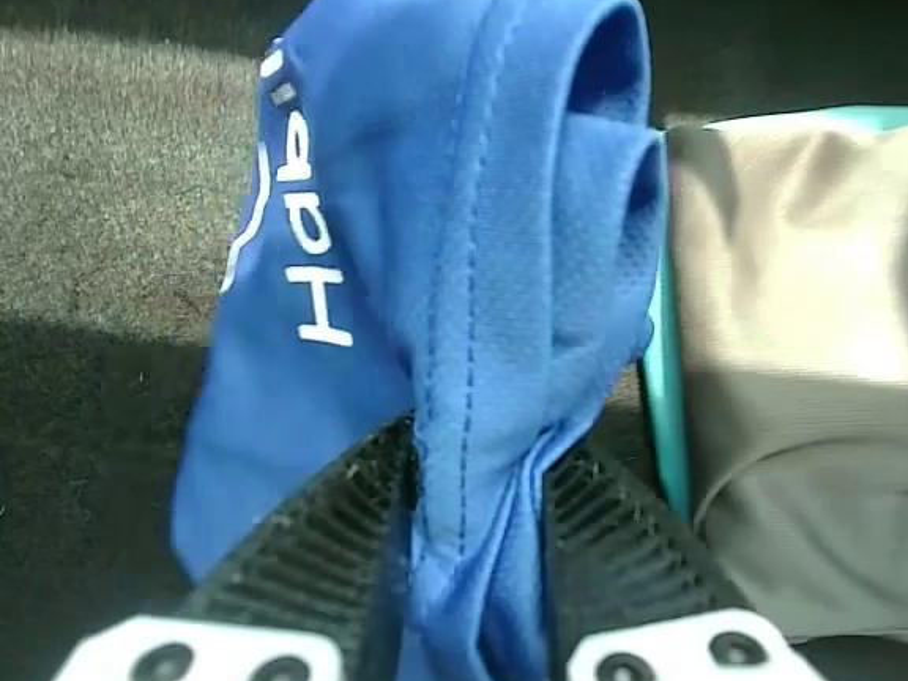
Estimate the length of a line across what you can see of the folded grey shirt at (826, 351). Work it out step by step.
Real size ≈ 15.8 cm
Endpoints: (826, 109), (826, 636)
Size in the image = 636 - 109 = 527 px
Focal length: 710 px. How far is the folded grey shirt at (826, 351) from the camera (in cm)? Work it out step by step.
Distance = focal length · real size / size in the image = 710 · 15.8 / 527 = 21.3 cm
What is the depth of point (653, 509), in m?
0.102
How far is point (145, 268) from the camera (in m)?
0.246
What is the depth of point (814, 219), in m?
0.213
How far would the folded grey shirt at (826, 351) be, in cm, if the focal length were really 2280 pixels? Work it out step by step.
Distance = focal length · real size / size in the image = 2280 · 15.8 / 527 = 68.4 cm
